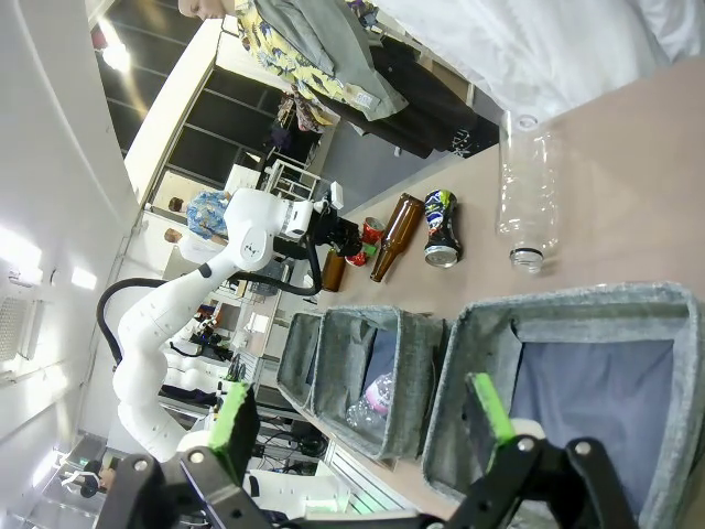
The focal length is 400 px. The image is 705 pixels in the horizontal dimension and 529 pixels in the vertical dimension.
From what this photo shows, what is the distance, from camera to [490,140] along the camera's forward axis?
4.780ft

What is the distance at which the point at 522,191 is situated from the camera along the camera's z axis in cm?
45.6

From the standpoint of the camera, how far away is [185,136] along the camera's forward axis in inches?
204.55

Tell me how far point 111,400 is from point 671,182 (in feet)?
19.06

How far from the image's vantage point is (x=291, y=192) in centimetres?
508.9

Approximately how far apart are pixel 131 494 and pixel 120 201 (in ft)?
16.43

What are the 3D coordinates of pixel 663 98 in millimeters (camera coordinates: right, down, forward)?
(367, -205, 330)

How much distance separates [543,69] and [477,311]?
35.5cm

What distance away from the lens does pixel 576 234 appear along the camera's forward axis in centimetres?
42.5

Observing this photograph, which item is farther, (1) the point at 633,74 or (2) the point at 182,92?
(2) the point at 182,92

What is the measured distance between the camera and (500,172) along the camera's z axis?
1.671 ft

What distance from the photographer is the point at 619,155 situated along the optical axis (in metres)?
0.39

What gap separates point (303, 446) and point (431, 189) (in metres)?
2.08

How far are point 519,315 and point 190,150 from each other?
5.72 metres

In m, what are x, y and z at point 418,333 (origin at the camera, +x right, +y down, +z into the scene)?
(0.090, 0.083, 0.535)

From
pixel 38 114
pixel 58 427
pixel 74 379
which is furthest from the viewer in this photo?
pixel 74 379

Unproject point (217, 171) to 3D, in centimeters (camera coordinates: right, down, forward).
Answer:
(-193.9, -145.7, 535.7)

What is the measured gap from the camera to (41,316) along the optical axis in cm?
259.6

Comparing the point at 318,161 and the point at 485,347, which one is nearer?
the point at 485,347

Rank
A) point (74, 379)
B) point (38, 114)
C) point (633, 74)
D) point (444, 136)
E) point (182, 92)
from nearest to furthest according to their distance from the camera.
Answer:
point (633, 74) → point (444, 136) → point (38, 114) → point (74, 379) → point (182, 92)

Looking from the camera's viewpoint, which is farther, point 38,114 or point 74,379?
point 74,379

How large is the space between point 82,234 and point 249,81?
138.23 inches

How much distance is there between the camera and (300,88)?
143.8 centimetres
